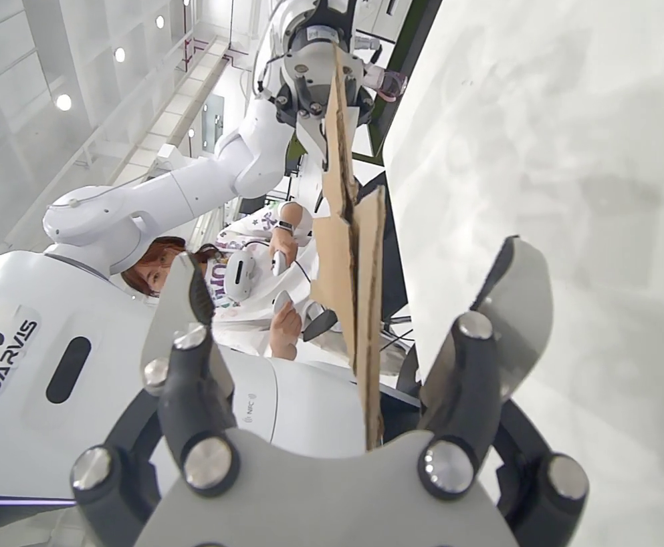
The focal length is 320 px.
Q: Can you tell how far the spot at 497,312 is from the camera, in cm?
A: 8.2 cm
Q: distance the spot at 606,51 and the spot at 597,256
(Unit: cm)
A: 14.8 cm
Q: please estimate depth for the spot at 195,99
(Unit: cm)
A: 536.8 cm
Q: Say the depth of the spot at 435,297. (Unit: cm)
A: 40.2 cm
Q: Is the spot at 597,256 less than 30 cm from the camera?
A: Yes
Q: Estimate the distance between the camera and the spot at 606,51. (Unit: cm)
A: 18.7 cm
